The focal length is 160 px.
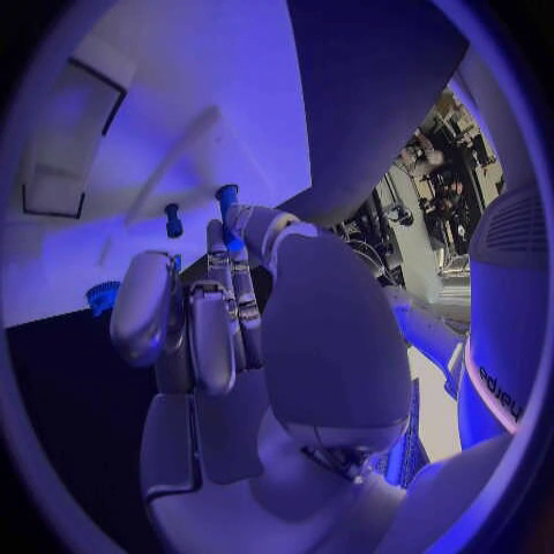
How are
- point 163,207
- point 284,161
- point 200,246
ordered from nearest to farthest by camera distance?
point 163,207 → point 284,161 → point 200,246

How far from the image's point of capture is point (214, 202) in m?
0.14

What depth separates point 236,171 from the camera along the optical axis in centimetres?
11.7

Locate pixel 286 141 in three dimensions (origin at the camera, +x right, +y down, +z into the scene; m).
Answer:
(0.012, -0.092, 0.113)

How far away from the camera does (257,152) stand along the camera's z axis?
11.2cm

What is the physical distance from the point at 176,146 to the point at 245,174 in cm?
6.7

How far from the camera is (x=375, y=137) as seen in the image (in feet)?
0.48

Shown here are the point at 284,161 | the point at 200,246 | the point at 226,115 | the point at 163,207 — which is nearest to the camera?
the point at 226,115

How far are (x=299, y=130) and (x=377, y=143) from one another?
0.14 metres

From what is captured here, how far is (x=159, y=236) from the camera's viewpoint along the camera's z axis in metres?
0.13

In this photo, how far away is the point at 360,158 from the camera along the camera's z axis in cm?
18.6

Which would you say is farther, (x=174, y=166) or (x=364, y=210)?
(x=364, y=210)

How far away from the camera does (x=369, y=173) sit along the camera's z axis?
24.4 cm

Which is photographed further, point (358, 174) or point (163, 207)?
point (358, 174)

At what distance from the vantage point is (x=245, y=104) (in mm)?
70

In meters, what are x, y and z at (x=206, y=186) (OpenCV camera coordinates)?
(-0.055, -0.059, 0.112)

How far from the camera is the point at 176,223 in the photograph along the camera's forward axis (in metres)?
0.11

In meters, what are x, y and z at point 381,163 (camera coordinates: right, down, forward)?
(0.198, -0.166, 0.216)

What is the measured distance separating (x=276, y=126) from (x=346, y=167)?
15.7 centimetres

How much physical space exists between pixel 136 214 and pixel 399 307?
0.57 metres

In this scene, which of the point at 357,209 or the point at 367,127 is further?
the point at 357,209

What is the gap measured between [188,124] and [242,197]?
0.10m
